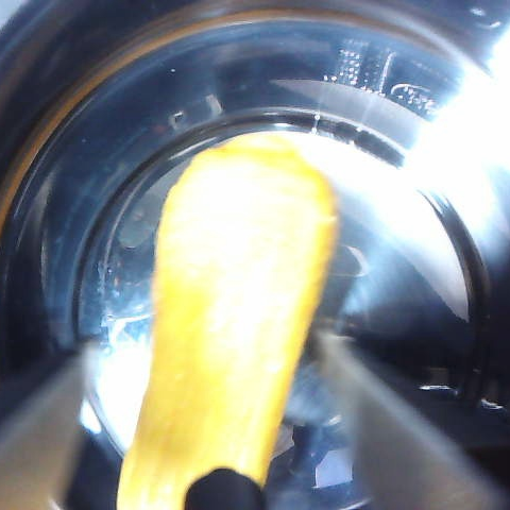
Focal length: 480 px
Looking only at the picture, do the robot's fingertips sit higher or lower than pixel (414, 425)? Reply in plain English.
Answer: The robot's fingertips are higher in the picture.
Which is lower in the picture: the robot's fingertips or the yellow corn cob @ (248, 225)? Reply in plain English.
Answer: In the picture, the robot's fingertips appear lower than the yellow corn cob @ (248, 225).
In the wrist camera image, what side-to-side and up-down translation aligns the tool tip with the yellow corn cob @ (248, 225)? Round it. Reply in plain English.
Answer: 1 cm right and 4 cm up in the gripper frame.
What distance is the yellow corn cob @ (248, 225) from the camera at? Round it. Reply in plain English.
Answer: Approximately 10 cm.
